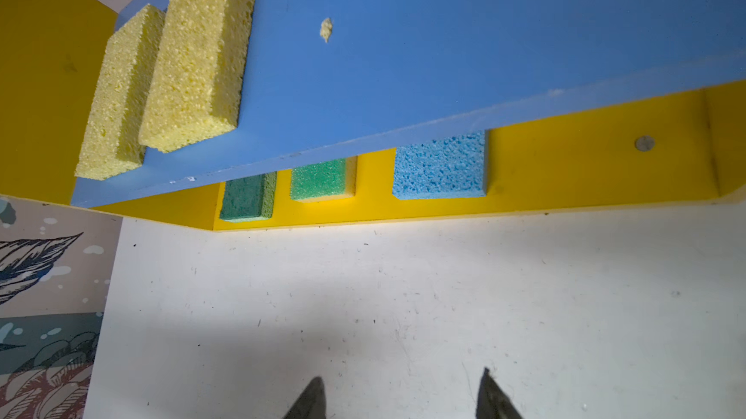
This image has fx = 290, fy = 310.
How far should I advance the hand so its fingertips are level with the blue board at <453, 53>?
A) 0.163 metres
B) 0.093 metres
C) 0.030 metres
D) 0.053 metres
D
